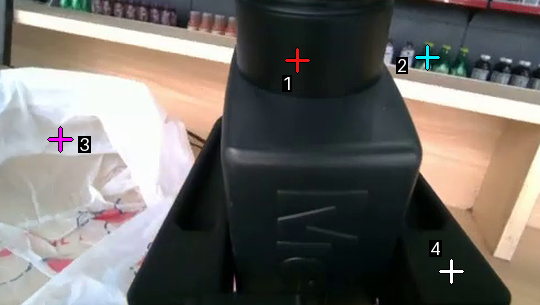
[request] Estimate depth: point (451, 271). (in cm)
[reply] 7.1 cm.
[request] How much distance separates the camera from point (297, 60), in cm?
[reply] 6.5 cm.
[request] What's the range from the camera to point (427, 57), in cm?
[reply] 154.6 cm.
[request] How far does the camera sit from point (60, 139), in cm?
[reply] 42.3 cm.
